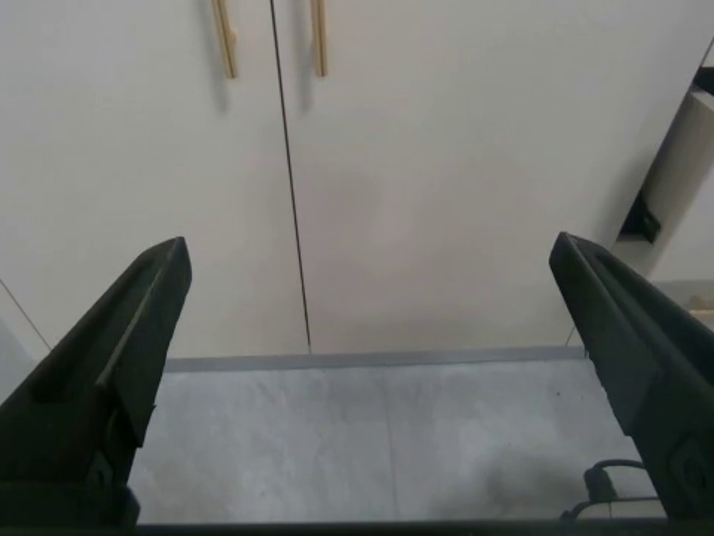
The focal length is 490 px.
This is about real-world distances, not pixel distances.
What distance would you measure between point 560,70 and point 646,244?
0.940 feet

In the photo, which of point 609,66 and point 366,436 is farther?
point 366,436

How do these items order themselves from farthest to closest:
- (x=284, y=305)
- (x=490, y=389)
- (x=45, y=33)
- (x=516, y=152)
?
(x=490, y=389) > (x=284, y=305) > (x=516, y=152) > (x=45, y=33)

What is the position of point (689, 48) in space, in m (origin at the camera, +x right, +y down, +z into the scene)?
(0.300, -0.198, 0.447)

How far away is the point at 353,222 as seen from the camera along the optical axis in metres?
0.552

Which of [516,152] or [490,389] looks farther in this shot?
[490,389]

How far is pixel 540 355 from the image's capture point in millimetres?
817

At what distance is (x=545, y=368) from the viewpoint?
2.712ft

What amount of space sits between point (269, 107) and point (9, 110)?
243 millimetres

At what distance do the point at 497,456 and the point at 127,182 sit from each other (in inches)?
24.61

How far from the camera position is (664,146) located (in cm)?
55.4

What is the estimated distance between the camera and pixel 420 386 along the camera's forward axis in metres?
0.792

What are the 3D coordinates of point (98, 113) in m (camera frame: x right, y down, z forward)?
(-0.243, -0.145, 0.443)

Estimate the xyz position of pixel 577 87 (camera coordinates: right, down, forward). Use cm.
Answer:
(20.7, -17.0, 46.2)

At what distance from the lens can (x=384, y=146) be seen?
0.489 metres

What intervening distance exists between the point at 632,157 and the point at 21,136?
24.47 inches

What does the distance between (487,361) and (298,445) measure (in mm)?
344

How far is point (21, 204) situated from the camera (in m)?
0.506

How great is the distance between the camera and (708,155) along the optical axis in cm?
52.5

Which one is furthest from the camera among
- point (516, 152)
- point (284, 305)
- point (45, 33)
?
point (284, 305)

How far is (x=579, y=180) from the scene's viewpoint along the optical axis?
1.766 feet

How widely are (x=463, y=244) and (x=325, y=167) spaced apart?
0.200 metres
